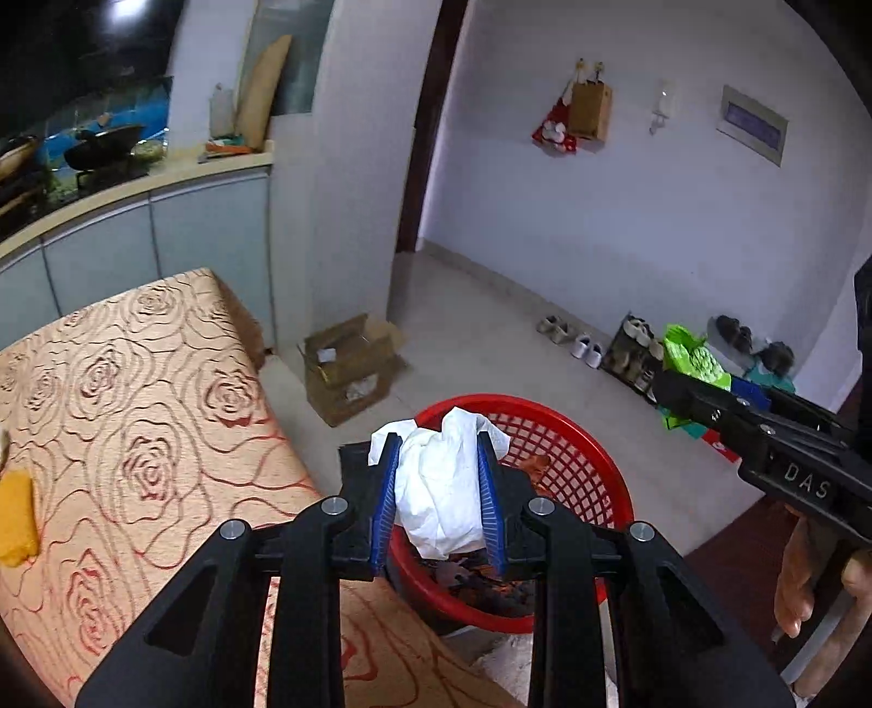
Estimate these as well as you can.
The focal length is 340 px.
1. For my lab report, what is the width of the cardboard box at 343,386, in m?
0.359 meters
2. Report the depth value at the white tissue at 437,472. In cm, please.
10.2 centimeters
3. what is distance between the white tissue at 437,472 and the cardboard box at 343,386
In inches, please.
36.5 inches
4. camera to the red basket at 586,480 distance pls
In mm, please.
278 millimeters
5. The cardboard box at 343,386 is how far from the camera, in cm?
98.6 centimeters
